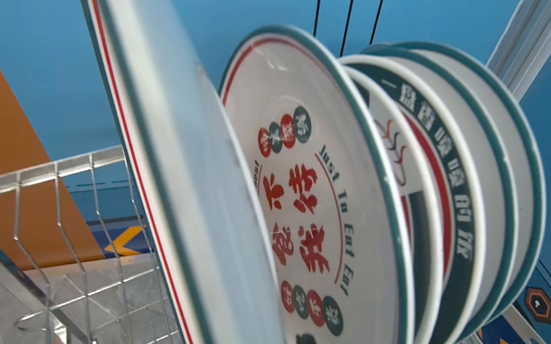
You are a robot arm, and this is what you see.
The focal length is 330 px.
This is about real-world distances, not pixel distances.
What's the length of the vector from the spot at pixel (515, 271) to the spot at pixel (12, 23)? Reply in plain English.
Straight-line distance, the spot at pixel (515, 271) to the spot at pixel (12, 23): 16.8 inches.
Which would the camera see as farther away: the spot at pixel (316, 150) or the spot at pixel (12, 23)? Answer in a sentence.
Given the spot at pixel (316, 150) and the spot at pixel (12, 23), the farther one from the lens is the spot at pixel (12, 23).
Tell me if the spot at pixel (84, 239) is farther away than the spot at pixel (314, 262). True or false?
True
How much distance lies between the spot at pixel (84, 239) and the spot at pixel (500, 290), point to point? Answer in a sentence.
The spot at pixel (84, 239) and the spot at pixel (500, 290) are 22.5 inches apart.
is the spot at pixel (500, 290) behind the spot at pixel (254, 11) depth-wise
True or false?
False
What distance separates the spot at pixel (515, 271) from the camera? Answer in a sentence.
Measured from the camera, the spot at pixel (515, 271) is 6.1 inches away.
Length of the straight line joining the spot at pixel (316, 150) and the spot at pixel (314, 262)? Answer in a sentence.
Going straight from the spot at pixel (316, 150) to the spot at pixel (314, 262) covers 2.1 inches.
